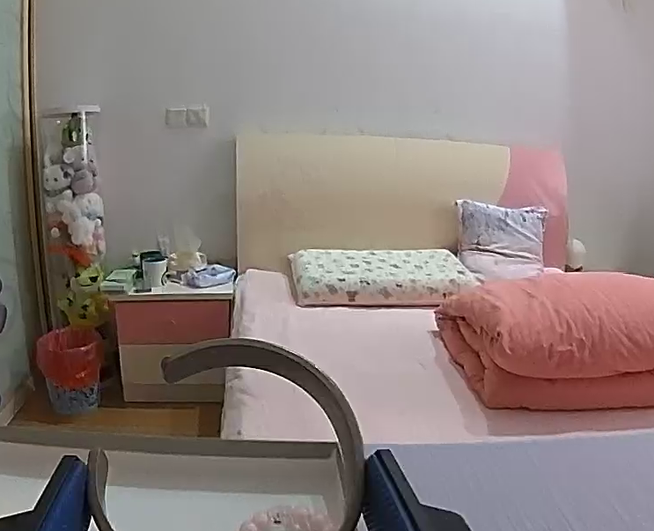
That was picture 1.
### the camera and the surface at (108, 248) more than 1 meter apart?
Yes

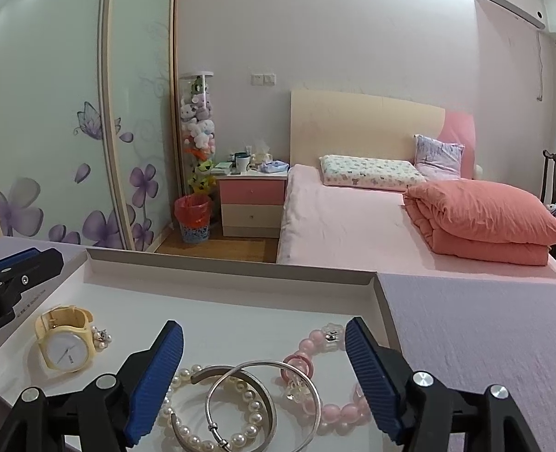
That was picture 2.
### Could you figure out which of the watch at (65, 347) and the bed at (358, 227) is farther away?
The bed

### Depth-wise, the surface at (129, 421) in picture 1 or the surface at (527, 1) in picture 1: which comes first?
The surface at (129, 421) in picture 1

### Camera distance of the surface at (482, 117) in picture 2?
1.78 meters

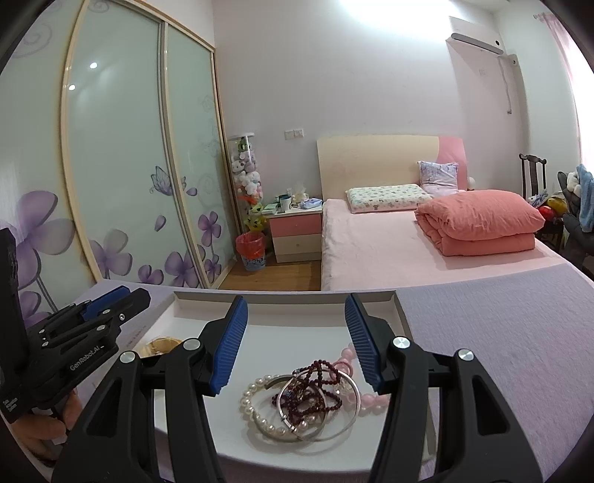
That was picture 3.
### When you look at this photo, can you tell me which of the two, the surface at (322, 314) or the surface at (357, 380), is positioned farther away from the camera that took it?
The surface at (322, 314)

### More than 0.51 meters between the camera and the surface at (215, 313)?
No

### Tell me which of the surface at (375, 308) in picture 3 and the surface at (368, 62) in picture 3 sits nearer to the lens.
The surface at (375, 308) in picture 3

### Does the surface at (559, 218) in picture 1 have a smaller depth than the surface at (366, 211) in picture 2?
No

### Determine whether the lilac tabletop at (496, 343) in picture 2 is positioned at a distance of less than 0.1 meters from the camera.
No

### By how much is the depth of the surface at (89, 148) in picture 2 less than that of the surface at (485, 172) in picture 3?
0.61 meters

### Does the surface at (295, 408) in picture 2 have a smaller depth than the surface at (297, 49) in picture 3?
Yes

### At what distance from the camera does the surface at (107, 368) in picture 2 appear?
0.18 meters

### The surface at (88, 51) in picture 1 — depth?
2.03 meters

